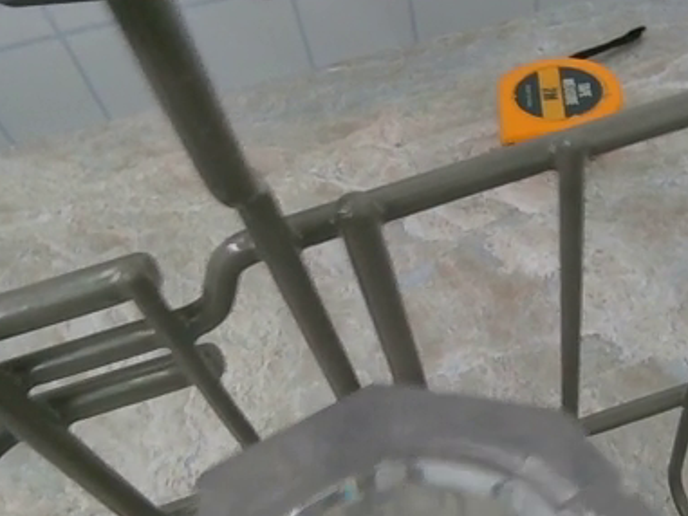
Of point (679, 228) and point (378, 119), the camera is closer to point (679, 228).
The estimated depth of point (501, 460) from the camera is 3.6 inches.
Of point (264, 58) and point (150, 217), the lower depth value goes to point (150, 217).
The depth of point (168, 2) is 2.3 inches.
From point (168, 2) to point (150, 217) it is 12.3 inches.
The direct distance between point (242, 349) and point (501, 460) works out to 8.1 inches.
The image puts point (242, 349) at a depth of 11.3 inches.
